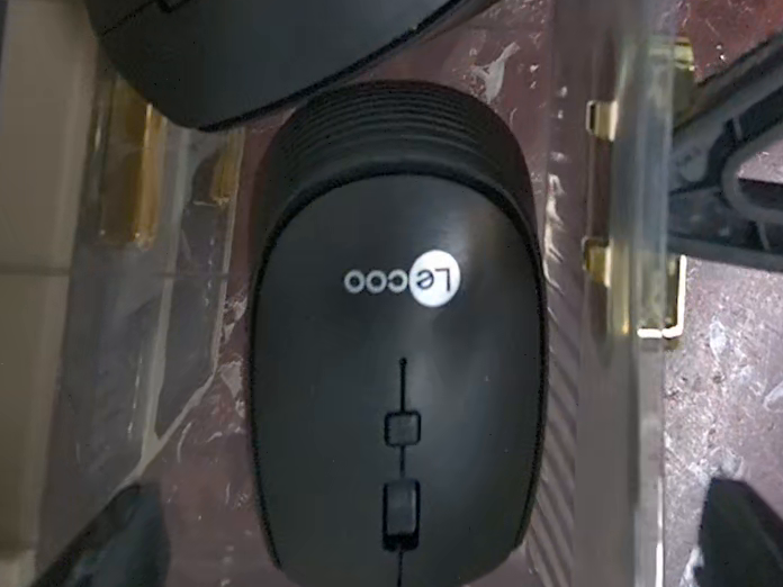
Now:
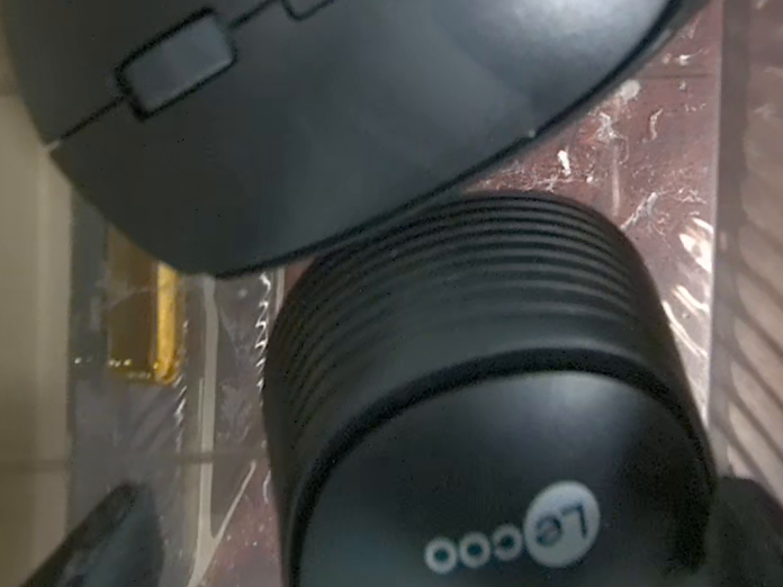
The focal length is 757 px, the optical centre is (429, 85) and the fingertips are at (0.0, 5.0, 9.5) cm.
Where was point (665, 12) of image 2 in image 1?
out of view
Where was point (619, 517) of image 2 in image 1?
[470, 280]
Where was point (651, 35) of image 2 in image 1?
out of view
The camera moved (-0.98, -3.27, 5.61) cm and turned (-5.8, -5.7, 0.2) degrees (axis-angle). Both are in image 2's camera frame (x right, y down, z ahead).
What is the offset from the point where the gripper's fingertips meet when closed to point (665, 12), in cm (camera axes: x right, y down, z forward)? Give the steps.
In image 1: out of view, so can't triangulate
Depth by eye: about 8.5 cm
Right of the camera = (x - centre x) * depth / focal length = (665 - 429) * 8.5 / 757 = 2.6 cm
Down from the camera = (y - centre y) * depth / focal length = (12 - 85) * 8.5 / 757 = -0.8 cm
Offset = (right, down, depth) - fingertips = (2.6, -0.8, 8.5) - (0.0, 5.0, 9.5) = (2.6, -5.8, -1.0) cm
Is that point where the fingertips would close? no
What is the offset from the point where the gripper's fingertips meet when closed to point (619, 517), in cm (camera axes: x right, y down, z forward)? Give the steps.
In image 1: (470, 280)
Lens distortion: small
Without the rotation = (470, 280) rotated by (5.8, 5.7, -0.2) degrees = (545, 201)
Disparity in y = 201 - 517 = -316 px
Pixels from centre = 201 - 85 = 116 px
Depth = (focal length * move down - pixels from centre * move ahead) / disparity = (757 * (-3.27) - 116 * 5.61) / (-316) = (-2475.39 - 650.76) / (-316) = -3126.15 / (-316) = 9.9 cm
Right of the camera: about 2.5 cm
Down from the camera: about 5.3 cm
Offset = (right, down, depth) - fingertips = (2.5, 5.3, 9.9) - (0.0, 5.0, 9.5) = (2.5, 0.3, 0.4) cm
Is that point where the fingertips would close? maybe
